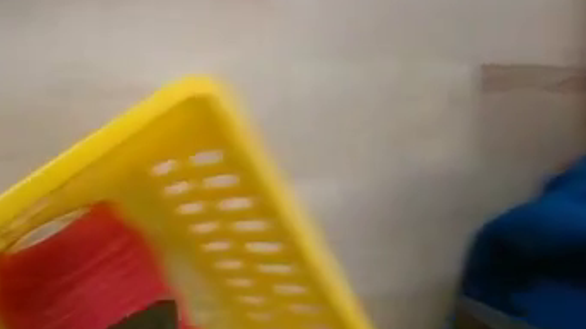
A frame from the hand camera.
Of the two, the point at (472, 129) and the point at (0, 215), the one nearest the camera is the point at (0, 215).
Of the two, the point at (520, 172) and the point at (261, 233), the one nearest the camera is the point at (261, 233).
Of the two, the point at (295, 163) and the point at (86, 74), the one nearest the camera is the point at (86, 74).
Measured in 3D, the distance from the point at (295, 163) to the point at (418, 120) is 2 inches.
In camera coordinates, the point at (418, 120) has a depth of 9 inches.
The distance of the point at (520, 172) from the point at (86, 74) is about 7 inches.
The distance separating the point at (261, 233) and the point at (472, 129) is roughly 5 inches.
